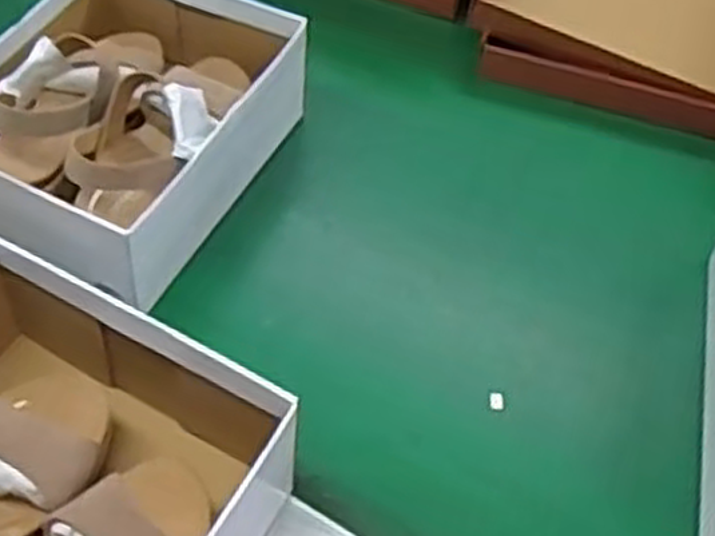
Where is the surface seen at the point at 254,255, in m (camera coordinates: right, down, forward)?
(-0.084, -0.010, 0.803)

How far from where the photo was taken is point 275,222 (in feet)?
2.730

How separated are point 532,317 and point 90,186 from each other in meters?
0.344

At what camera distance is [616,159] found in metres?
0.886

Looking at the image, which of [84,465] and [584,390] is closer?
[84,465]

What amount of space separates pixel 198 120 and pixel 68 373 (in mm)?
207

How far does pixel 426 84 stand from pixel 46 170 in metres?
0.392

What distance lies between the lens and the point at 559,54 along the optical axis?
909mm

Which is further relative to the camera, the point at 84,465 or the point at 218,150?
the point at 218,150

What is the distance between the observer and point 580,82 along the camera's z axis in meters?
0.914

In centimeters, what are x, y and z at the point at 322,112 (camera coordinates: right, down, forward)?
(-3.3, -14.4, 92.2)

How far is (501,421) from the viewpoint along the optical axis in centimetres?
72.1

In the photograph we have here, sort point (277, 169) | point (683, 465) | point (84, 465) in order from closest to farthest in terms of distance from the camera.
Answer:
point (84, 465), point (683, 465), point (277, 169)

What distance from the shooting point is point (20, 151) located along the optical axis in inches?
28.40

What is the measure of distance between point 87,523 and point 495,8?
0.577 meters

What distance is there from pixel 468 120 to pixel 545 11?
116 millimetres

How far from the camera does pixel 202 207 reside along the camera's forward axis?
76.9cm

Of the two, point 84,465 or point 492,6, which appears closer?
point 84,465

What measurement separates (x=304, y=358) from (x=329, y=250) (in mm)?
114

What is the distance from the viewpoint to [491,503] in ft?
2.240

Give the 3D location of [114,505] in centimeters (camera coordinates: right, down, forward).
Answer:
(-13.9, 13.6, 56.9)

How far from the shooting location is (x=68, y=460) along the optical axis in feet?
1.969

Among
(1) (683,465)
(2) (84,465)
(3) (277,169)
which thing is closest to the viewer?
(2) (84,465)
